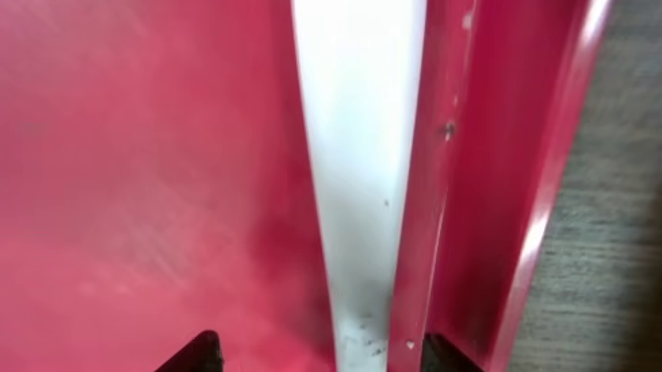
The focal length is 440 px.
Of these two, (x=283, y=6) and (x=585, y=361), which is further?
(x=585, y=361)

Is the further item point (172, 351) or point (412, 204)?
point (172, 351)

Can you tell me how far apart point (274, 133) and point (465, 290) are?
5.2 cm

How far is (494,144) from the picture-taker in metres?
0.081

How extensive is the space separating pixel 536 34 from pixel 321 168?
0.137ft

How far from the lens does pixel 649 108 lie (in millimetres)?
88

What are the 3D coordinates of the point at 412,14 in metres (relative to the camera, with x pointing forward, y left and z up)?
(0.070, -0.013, 0.027)

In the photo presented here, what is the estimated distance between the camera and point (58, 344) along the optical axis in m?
0.118

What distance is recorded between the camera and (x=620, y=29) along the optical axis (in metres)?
0.081

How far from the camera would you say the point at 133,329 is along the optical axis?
11.4 centimetres

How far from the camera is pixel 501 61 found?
76 mm

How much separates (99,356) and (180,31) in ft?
0.307

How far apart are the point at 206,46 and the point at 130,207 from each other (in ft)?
0.135

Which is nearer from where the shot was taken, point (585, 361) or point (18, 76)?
point (18, 76)

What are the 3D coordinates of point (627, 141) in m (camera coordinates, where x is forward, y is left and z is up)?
(0.091, -0.061, 0.009)

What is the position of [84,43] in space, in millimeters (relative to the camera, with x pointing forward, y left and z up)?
(82, 47, 27)

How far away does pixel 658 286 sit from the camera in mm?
107

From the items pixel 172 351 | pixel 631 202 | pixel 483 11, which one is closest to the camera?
pixel 483 11

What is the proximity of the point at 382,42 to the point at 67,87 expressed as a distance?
63mm

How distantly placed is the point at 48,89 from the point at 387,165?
7.0 cm

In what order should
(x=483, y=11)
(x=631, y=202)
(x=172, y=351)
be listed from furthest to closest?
1. (x=172, y=351)
2. (x=631, y=202)
3. (x=483, y=11)

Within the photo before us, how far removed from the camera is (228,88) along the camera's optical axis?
0.084 meters

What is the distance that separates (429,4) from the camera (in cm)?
7.6
